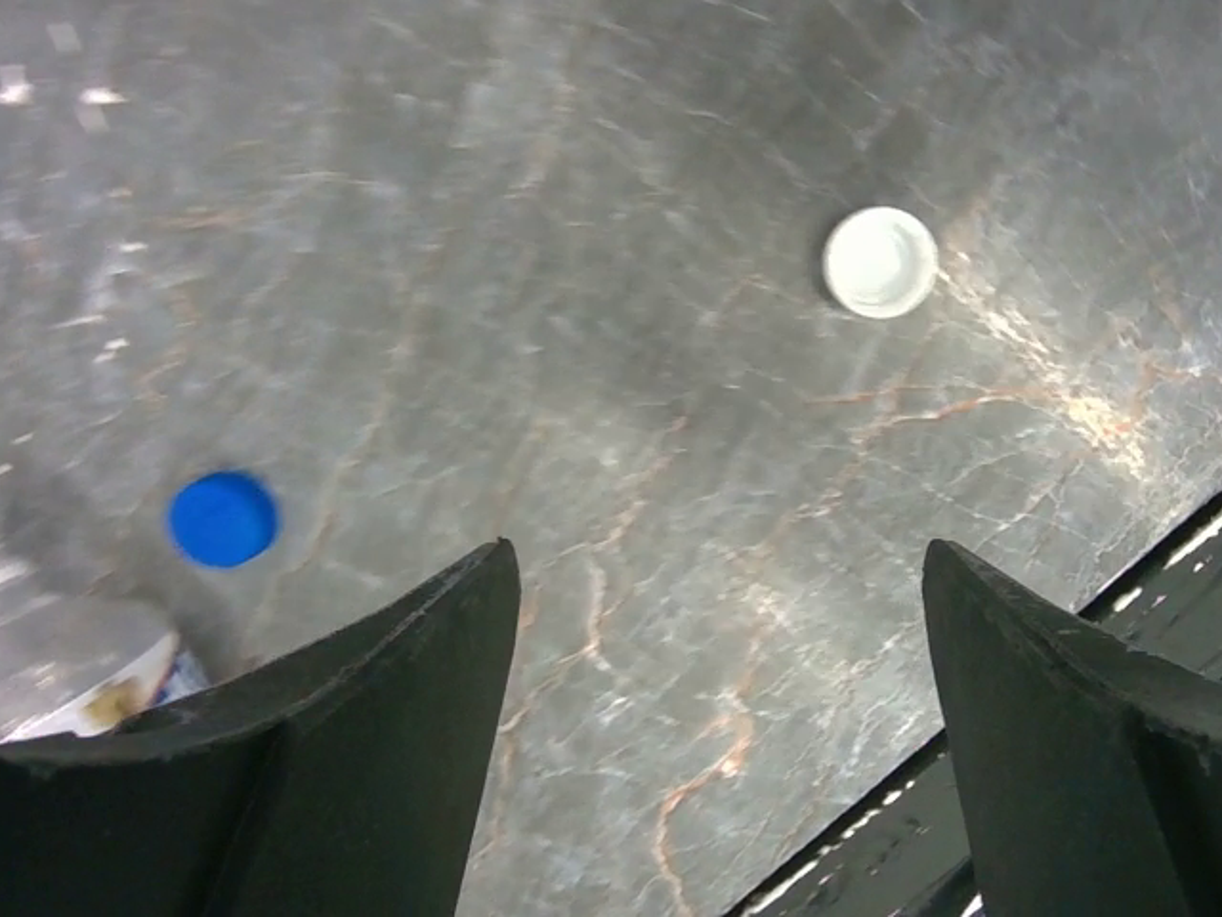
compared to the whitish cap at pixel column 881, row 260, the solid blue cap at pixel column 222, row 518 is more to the left in this shot.
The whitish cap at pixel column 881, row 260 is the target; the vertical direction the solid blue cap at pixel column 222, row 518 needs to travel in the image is up.
